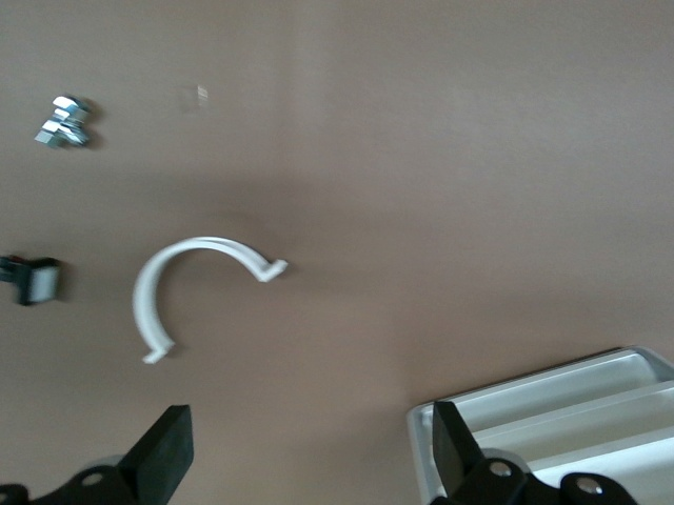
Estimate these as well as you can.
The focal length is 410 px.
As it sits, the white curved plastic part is 0.8 inches tall.
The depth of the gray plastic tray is 15.3 inches.
